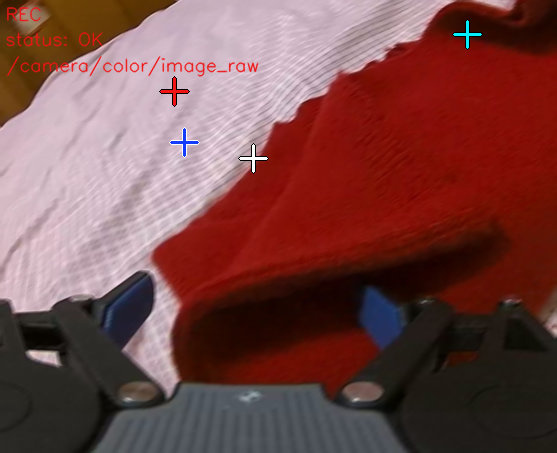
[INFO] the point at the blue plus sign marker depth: 381 millimeters.
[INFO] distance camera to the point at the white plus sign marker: 315 millimeters.
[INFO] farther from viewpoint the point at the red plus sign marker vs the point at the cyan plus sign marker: The point at the red plus sign marker.
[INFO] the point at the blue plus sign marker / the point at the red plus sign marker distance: 176 millimeters.
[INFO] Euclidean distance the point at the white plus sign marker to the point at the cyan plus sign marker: 211 millimeters.
